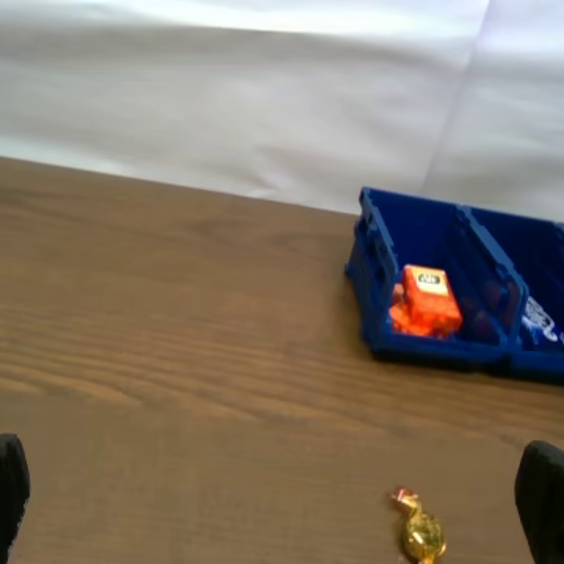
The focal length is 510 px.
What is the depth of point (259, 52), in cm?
53.4
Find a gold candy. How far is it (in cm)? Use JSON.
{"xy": [423, 539], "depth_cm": 25.9}
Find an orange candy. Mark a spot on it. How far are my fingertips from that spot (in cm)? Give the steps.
Where the fingertips would meet: at (262, 471), depth ≈ 9.6 cm
Orange candy: at (423, 310), depth ≈ 38.8 cm
Ahead = object depth - fingertip depth = 38.8 - 9.6 = 29.2 cm
Right of the fingertips ≈ 12.4 cm
Down from the fingertips ≈ -1.5 cm
Distance = √(ahead² + right² + down²) = √(29.2² + 12.4² + (-1.5)²) = 31.8 cm
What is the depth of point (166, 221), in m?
0.533
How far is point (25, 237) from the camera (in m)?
0.462
